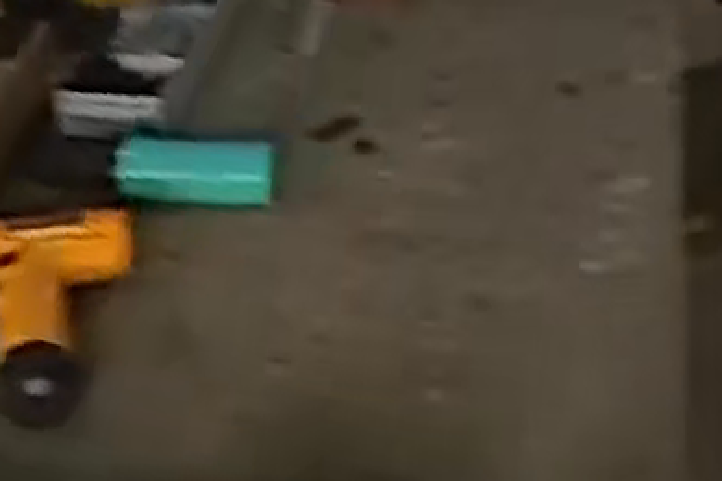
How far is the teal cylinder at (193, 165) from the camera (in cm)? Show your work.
Opposite edges: (112, 167), (274, 176)
True size ≈ 13.3 cm
Size in the image = √((274 - 112)² + (176 - 167)²) = 162 px
Focal length ≈ 1470 px
Distance from the camera = focal length · true size / size in the image = 1470 · 13.3 / 162 = 120.7 cm
